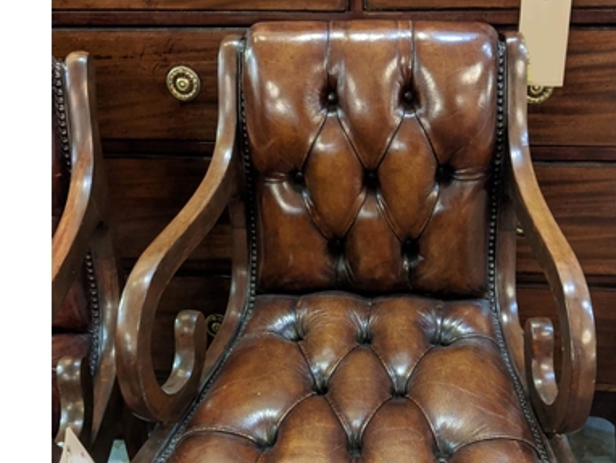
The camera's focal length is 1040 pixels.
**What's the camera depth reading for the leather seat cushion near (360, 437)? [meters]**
approx. 1.2 m

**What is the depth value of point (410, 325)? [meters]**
approx. 1.3 m

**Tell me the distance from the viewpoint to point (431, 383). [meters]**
approx. 1.2 m

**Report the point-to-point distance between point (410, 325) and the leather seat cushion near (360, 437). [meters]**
approx. 0.2 m

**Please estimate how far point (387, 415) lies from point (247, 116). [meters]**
approx. 0.4 m

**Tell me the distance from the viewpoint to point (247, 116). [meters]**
approx. 1.3 m

